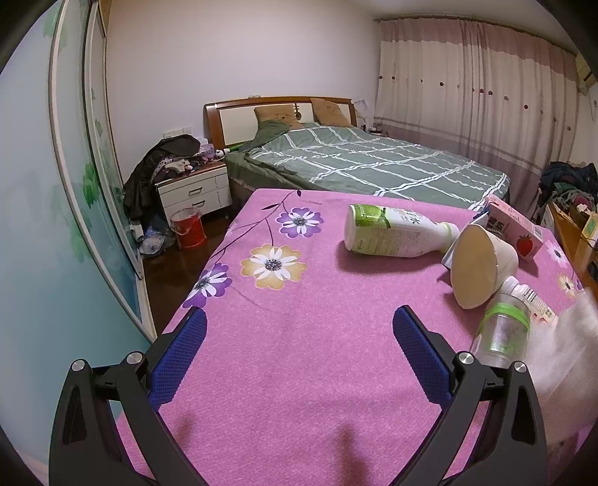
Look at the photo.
Seen from the camera, the green checked bed near (374, 161) lies at a depth of 1.4 m.
Looking at the white nightstand near (194, 194) and pixel (259, 344), what sits nearer the lens is pixel (259, 344).
Along the depth axis, pixel (209, 205) lies beyond the tipped paper cup near (482, 265) by 1.6 m.
Pixel (179, 236) appears at a camera distance of 1.5 m.
From the lens, pixel (137, 279) is about 1.2 m away.
The range from the camera to the red bucket near (189, 228) is 1.5 m.
The camera depth at pixel (328, 135) is 2.0 m.
From the tipped paper cup near (482, 265) to the red bucket near (189, 228) it is 1.6 m.
